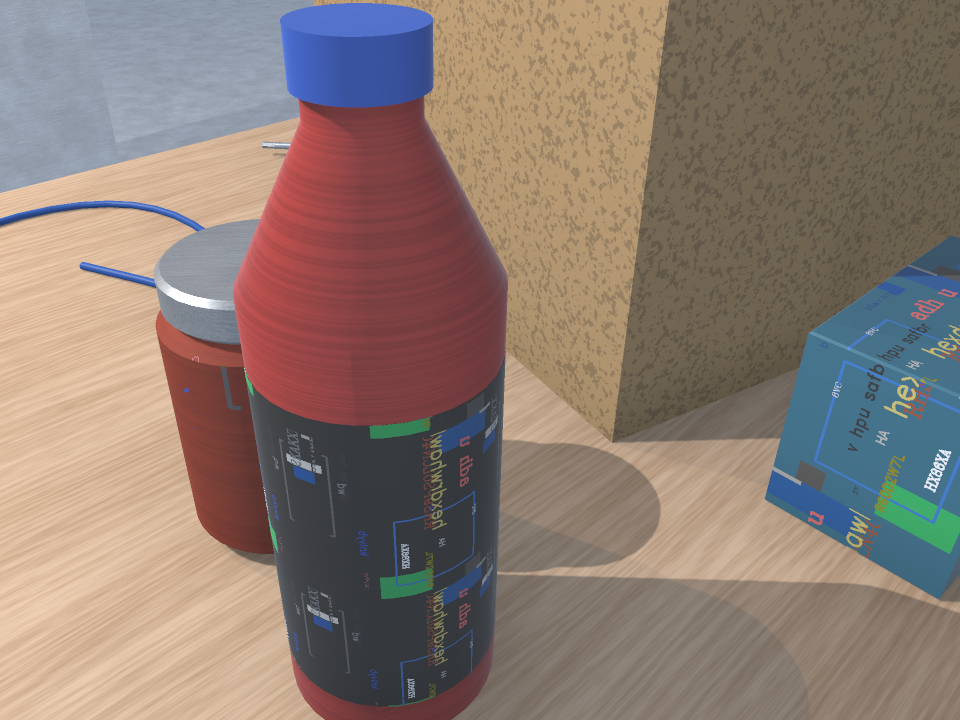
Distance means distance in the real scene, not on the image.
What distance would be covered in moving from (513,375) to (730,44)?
175 mm

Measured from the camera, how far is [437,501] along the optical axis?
8.06 inches

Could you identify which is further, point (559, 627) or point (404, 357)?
point (559, 627)

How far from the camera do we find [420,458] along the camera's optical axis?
0.640ft

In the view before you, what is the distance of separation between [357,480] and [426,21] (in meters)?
0.099

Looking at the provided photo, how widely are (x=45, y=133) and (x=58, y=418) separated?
109.8 centimetres

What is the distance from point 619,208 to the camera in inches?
12.48

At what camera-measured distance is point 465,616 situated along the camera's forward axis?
23.5 cm

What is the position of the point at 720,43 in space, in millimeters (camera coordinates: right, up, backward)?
(80, 105, -288)

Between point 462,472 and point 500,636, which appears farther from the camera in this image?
point 500,636

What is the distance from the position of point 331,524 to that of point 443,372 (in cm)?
4.9

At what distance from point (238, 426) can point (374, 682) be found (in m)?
0.089

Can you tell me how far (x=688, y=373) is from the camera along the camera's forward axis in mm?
369

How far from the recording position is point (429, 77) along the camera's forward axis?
0.568 ft

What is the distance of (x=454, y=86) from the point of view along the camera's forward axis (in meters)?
0.396

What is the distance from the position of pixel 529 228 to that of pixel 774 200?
100 millimetres

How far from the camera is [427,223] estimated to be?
7.01 inches

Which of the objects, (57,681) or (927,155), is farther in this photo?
(927,155)

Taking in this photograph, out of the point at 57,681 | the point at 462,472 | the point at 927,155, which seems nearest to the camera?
the point at 462,472

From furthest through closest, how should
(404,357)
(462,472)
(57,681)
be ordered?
(57,681)
(462,472)
(404,357)

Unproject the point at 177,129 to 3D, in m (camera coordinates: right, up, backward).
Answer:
(-0.906, 0.690, -2.591)

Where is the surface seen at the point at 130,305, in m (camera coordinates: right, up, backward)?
(-0.183, 0.029, -0.454)

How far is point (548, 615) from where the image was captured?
0.945 ft
